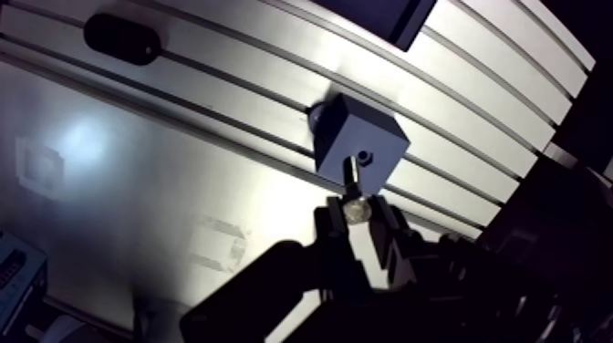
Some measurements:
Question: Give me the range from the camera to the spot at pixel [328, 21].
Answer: 35.4 cm from the camera.

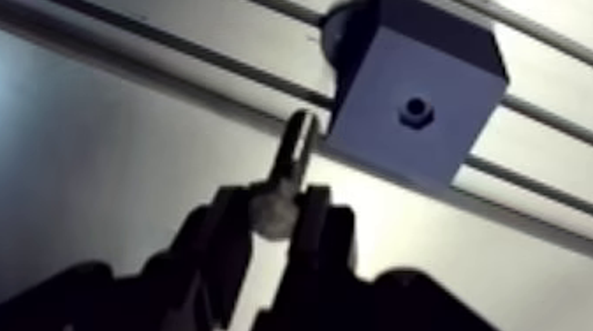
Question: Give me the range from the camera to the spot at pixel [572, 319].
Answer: 49.3 cm from the camera.

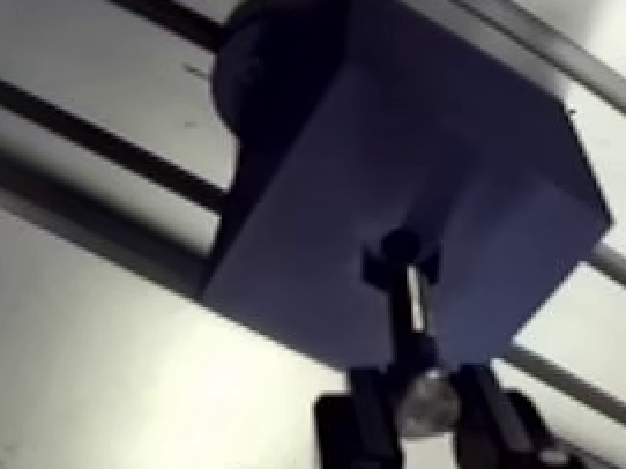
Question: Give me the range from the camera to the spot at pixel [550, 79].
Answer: 25.6 cm from the camera.

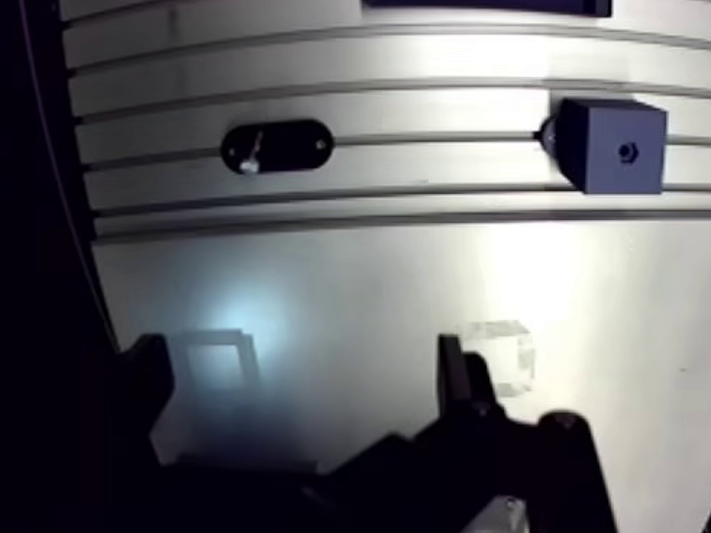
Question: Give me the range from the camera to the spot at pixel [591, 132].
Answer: 41.0 cm from the camera.

